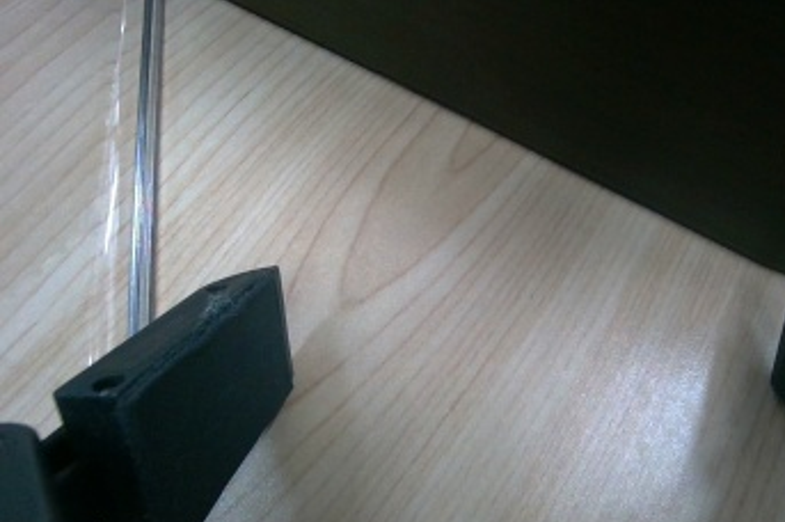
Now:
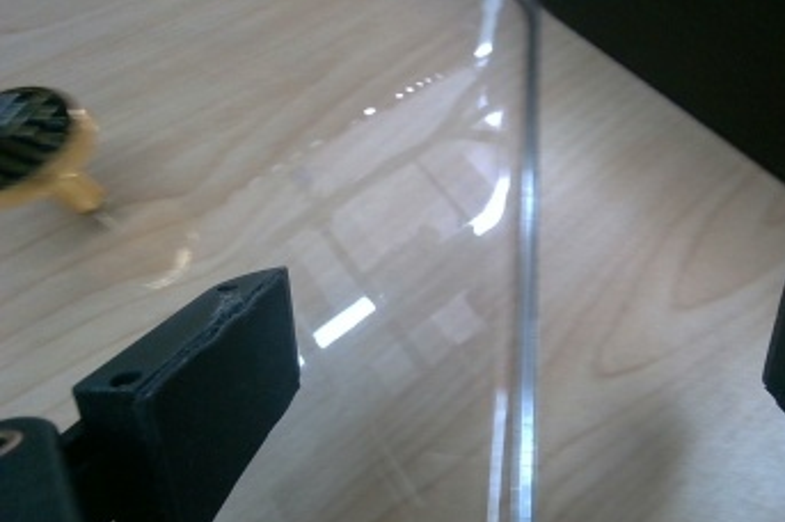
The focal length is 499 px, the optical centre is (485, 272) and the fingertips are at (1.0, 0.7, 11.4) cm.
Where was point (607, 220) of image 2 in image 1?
[272, 196]
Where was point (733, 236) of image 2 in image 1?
[413, 195]
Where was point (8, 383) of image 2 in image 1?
out of view
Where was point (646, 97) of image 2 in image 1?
[302, 54]
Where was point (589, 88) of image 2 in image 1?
[230, 59]
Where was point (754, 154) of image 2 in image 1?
[433, 96]
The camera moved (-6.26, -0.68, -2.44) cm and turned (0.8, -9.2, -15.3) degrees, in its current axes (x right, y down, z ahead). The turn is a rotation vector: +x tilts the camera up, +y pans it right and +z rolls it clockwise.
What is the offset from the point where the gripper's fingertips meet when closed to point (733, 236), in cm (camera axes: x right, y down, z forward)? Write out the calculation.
Match in image 1: (413, 195)
Lens distortion: small
Corrected for the turn = (413, 195) rotated by (-0.8, 9.2, 15.3) degrees = (514, 197)
Disparity in x = 514 - 733 = -219 px
Pixels from centre = 514 - 485 = 29 px
Depth = (focal length * move right - pixels from centre * move ahead) / disparity = (499 * (-6.26) - 29 * (-2.44)) / (-219) = (-3123.74 - (-70.76)) / (-219) = -3052.98 / (-219) = 13.9 cm
Right of the camera = (x - centre x) * depth / focal length = (733 - 485) * 13.9 / 499 = 6.9 cm
Down from the camera = (y - centre y) * depth / focal length = (236 - 272) * 13.9 / 499 = -1.0 cm
Offset = (right, down, depth) - fingertips = (6.9, -1.0, 13.9) - (1.0, 0.7, 11.4) = (5.9, -1.7, 2.5) cm
Would closing now pinch that exact spot? no
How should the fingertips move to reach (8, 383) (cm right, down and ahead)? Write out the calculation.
Match in image 1: out of view, so can't triangulate
Estimated depth ≈ 12.4 cm
Right of the camera ≈ -12.0 cm
Down from the camera ≈ 2.8 cm
Offset = (right, down, depth) - fingertips = (-12.0, 2.8, 12.4) - (1.0, 0.7, 11.4) = (-13.0, 2.1, 1.0) cm
Would closing now pinch that exact spot? no
